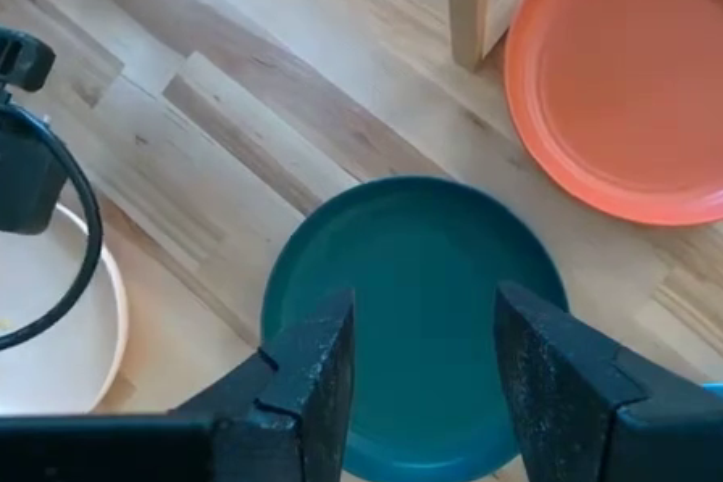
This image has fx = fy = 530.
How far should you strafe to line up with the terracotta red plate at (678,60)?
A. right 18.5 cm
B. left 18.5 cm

A. right 18.5 cm

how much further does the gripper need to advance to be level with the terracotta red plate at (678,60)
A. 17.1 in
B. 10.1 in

B. 10.1 in

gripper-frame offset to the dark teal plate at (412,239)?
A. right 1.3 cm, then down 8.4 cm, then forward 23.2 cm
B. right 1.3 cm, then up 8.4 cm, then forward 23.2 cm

A. right 1.3 cm, then down 8.4 cm, then forward 23.2 cm

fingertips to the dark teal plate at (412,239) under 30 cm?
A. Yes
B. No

A. Yes

